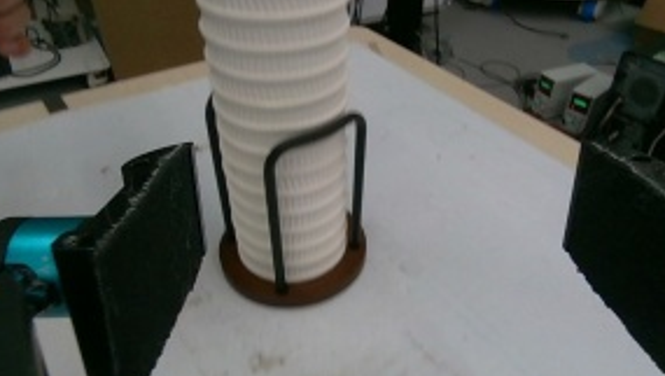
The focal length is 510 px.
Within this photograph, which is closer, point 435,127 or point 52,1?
point 435,127

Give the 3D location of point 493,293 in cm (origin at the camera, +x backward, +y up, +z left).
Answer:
(-34.8, -7.3, -11.2)

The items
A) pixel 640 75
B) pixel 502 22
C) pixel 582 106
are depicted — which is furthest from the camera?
pixel 502 22

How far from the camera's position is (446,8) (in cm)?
284.7

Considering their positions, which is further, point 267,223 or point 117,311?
point 267,223

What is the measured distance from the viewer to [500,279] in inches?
14.11

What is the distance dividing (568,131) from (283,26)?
1.766 m

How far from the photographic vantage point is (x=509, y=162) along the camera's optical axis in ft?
1.561

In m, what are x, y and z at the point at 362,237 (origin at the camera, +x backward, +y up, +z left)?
(-0.376, -0.037, -0.023)

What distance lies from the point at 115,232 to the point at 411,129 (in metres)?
0.468

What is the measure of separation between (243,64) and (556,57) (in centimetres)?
240.0

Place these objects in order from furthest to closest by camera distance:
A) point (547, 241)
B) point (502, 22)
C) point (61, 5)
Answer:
point (502, 22) > point (61, 5) > point (547, 241)

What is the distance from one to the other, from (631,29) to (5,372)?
313.3 cm

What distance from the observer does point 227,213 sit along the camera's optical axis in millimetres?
360

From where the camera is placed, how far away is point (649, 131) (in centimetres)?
147.1

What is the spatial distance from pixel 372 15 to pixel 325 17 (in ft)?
7.229

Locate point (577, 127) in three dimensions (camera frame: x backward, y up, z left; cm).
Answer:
(-172.5, 20.8, -84.4)

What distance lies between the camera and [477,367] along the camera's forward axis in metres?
0.302

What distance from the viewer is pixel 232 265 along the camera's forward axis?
1.165ft

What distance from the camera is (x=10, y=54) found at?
12.37 inches

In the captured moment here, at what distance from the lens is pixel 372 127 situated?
20.61 inches

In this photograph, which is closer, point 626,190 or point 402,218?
point 626,190

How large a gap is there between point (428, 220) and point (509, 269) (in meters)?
0.075
